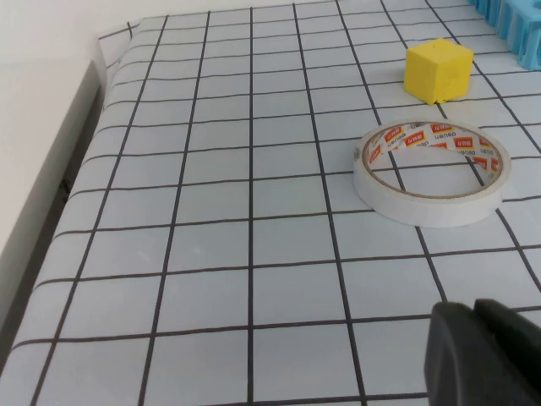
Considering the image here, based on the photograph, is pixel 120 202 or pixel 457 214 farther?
pixel 120 202

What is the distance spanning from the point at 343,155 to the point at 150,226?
14.8 cm

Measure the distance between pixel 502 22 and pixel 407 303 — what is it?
361mm

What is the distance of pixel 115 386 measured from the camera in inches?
9.60

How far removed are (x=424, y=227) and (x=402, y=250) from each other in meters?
0.023

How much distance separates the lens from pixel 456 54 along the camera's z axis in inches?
15.93

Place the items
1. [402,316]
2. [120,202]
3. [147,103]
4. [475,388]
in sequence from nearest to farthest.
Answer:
[475,388], [402,316], [120,202], [147,103]

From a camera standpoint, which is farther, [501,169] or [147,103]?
[147,103]

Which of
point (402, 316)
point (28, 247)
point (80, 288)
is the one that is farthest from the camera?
point (28, 247)

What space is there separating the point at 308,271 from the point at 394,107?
7.71 inches

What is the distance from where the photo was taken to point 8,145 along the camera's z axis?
50.5 centimetres

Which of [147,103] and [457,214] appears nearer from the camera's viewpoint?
[457,214]

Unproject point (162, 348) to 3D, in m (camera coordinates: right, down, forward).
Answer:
(-0.055, 0.070, 0.258)

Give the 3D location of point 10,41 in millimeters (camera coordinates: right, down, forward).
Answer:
(-332, -212, 657)

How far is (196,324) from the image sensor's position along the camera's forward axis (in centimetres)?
26.8

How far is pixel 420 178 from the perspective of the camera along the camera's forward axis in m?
0.347

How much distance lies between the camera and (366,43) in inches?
20.81

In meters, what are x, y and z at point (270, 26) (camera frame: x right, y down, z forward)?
(-0.002, -0.206, 0.586)

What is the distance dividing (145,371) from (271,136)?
21.5 cm

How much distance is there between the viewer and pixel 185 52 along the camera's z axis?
54.6 cm

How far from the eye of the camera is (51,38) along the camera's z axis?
656 mm

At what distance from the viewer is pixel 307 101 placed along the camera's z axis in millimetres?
445

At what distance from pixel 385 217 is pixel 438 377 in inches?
8.59
